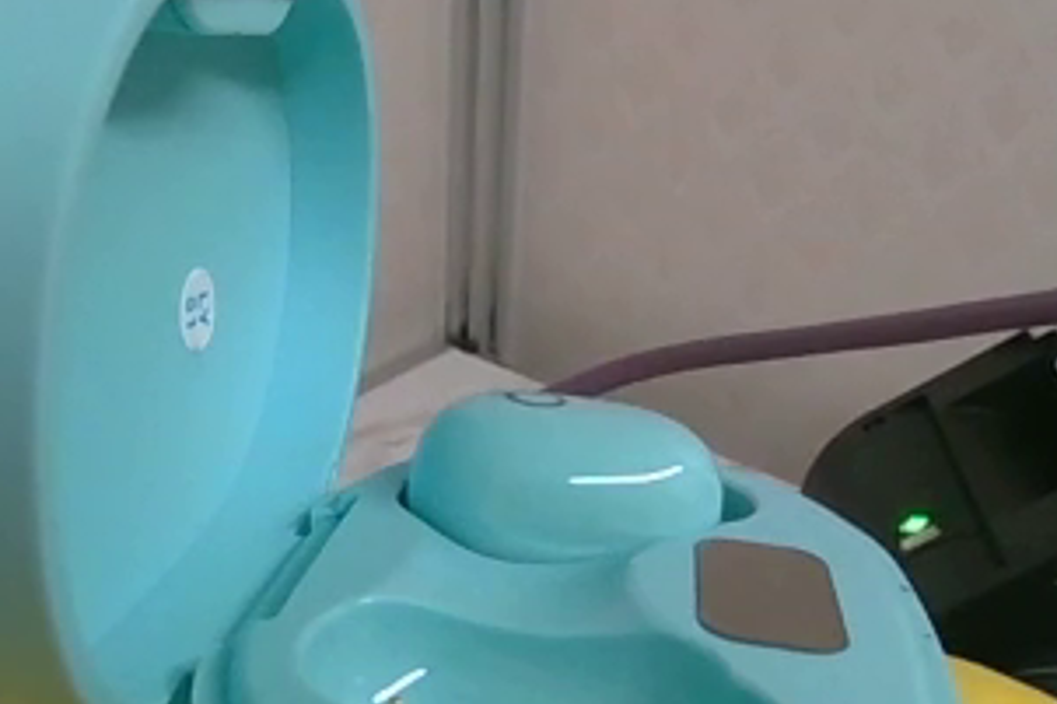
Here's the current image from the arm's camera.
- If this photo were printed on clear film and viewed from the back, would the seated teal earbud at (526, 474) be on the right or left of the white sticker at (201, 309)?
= left
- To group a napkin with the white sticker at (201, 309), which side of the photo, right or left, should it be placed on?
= left
